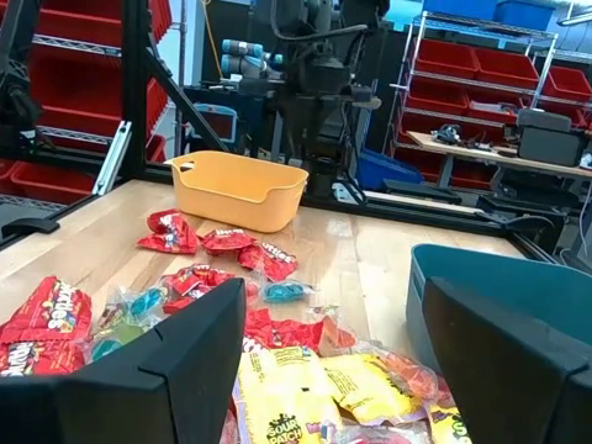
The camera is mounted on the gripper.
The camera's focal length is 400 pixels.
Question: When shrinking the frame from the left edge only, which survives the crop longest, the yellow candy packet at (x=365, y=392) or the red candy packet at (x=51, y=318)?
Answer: The yellow candy packet

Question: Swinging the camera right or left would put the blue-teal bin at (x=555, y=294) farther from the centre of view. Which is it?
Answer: Left

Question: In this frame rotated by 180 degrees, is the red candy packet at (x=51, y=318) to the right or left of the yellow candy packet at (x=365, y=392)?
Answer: Right

